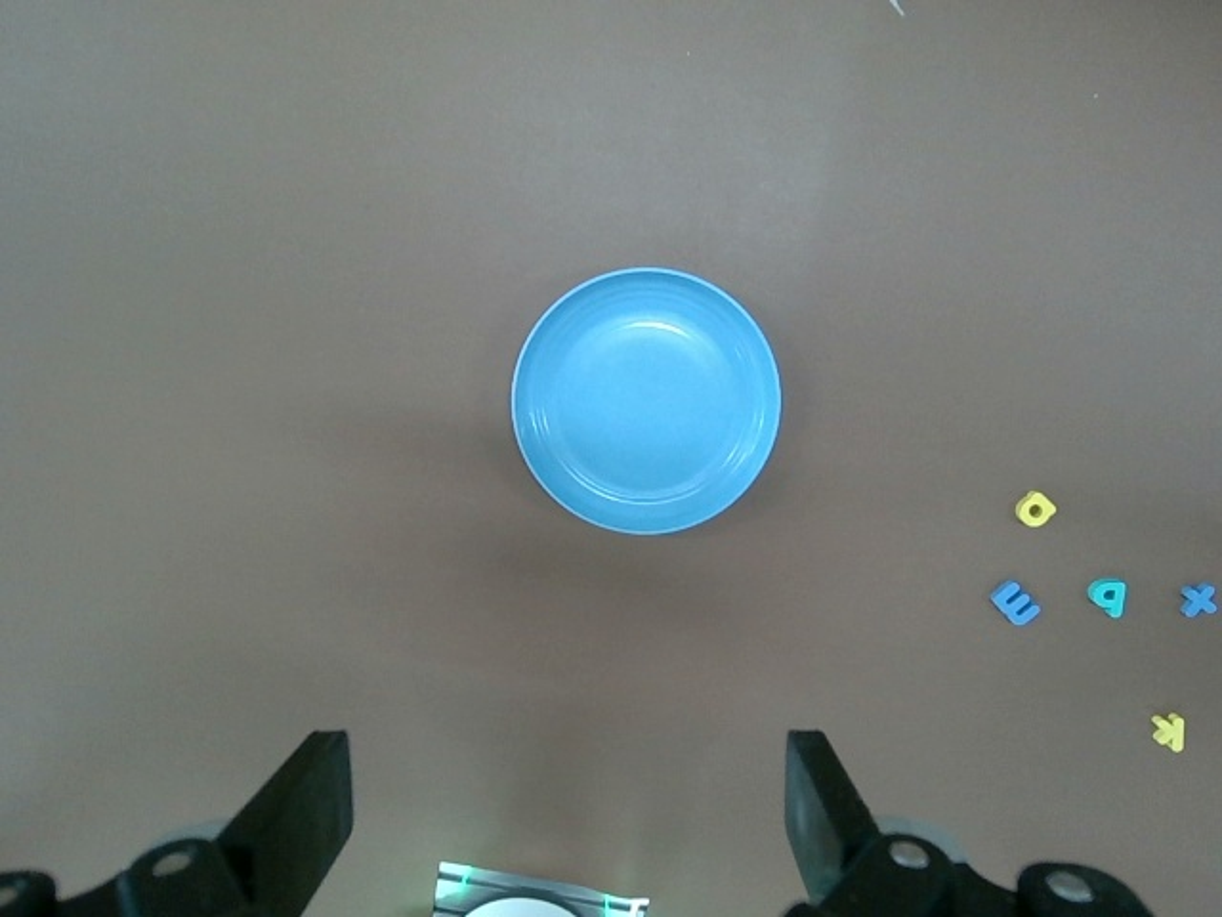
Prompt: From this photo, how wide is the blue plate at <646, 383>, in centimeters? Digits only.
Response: 19.5

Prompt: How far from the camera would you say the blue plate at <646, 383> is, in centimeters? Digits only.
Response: 55.6

